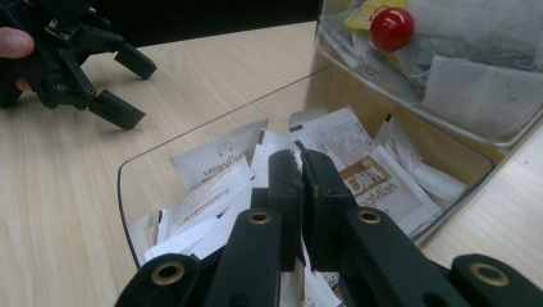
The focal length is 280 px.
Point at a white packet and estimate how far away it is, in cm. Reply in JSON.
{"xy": [199, 163], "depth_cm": 17.8}
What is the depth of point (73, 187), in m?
0.21
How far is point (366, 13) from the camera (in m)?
0.14
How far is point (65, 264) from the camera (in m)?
0.17
